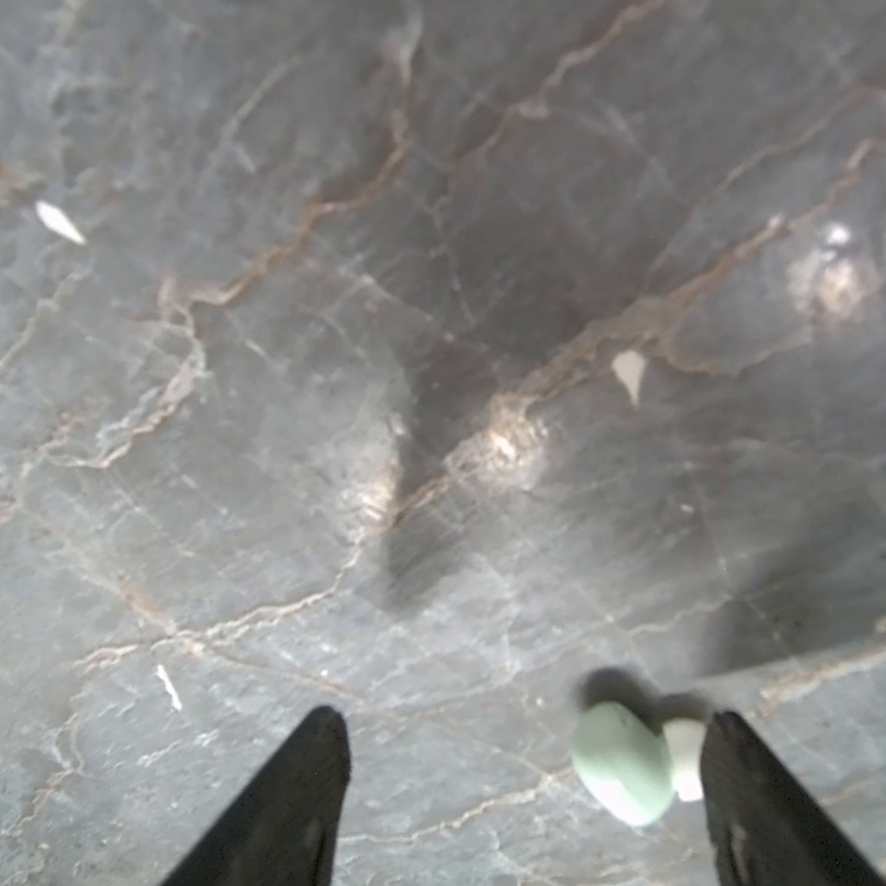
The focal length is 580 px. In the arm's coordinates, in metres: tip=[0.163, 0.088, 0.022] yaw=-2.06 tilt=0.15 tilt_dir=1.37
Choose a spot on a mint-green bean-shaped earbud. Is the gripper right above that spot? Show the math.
Mint-green bean-shaped earbud: pixel (621, 764)
Where the gripper would land: (533, 653)
Gap right in the image ≈ 0.017 m
Gap up in the image ≈ -0.013 m
Image right, in the arm's axes = (cos(yaw), sin(yaw)) = (cos(-2.06), sin(-2.06)) = (-0.470, -0.883)
Image up, in the arm's axes = (-sin(yaw), cos(yaw)) = (0.883, -0.470)
Move = gap right × image right + gap up × image up = 0.017 × (-0.470, -0.883) + (-0.013) × (0.883, -0.470) = (-0.019, -0.009) m
Target = tip + move = (0.163, 0.088) + (-0.019, -0.009) = (0.144, 0.079) m
Distance to move = √((-0.019)² + (-0.009)²) = 0.021 m
Lined up (within 0.02 m)? 0.021 ≥ 0.02, so no
